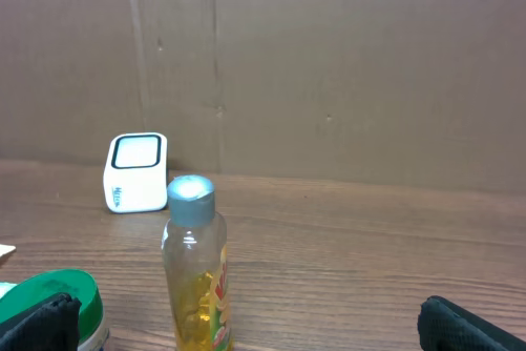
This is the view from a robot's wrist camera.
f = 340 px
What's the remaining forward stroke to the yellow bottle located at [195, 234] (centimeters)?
12.0 centimeters.
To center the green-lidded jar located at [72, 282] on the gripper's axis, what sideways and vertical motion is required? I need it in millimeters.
139 millimeters to the left, 99 millimeters down.
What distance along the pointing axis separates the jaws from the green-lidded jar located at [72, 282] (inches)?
5.1 inches.
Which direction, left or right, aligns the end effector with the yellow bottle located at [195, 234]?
Left.
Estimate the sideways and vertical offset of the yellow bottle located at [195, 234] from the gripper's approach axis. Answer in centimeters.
4.1 centimeters to the left, 5.1 centimeters down.
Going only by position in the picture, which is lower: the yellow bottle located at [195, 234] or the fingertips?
The fingertips.
